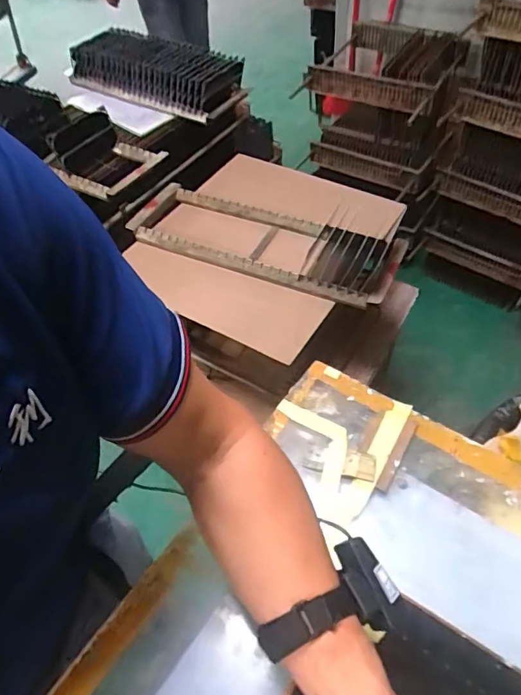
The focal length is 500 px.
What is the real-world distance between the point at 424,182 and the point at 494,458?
1.25 meters

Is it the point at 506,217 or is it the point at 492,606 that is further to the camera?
the point at 506,217

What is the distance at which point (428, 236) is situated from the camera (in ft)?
5.97

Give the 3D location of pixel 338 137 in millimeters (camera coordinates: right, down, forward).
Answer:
(277, -748, 1753)

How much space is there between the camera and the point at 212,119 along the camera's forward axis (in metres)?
1.21

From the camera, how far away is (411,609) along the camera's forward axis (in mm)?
470

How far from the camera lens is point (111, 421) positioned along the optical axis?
30.9cm

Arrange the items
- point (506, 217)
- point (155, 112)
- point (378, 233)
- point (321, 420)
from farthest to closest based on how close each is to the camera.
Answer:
1. point (506, 217)
2. point (155, 112)
3. point (378, 233)
4. point (321, 420)

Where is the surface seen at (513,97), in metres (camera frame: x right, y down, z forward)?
(0.683, -0.673, 1.319)

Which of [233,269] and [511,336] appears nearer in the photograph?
[233,269]

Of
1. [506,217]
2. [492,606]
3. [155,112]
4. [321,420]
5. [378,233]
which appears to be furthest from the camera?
[506,217]

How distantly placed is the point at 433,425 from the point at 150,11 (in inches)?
93.61

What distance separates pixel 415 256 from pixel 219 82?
1.02m

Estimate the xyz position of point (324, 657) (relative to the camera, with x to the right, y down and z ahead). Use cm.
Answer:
(4.6, 22.3, 35.7)

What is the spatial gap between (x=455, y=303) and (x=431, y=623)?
1.58m

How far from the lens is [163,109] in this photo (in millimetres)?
1250

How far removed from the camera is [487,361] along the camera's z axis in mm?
1670

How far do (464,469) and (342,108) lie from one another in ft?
4.65

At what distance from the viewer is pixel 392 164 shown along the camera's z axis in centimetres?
159.9

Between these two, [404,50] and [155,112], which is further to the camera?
[404,50]

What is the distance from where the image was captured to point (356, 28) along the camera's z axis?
1.67 m

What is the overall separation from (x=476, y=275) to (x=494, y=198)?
329 millimetres

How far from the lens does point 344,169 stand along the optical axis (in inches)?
68.39
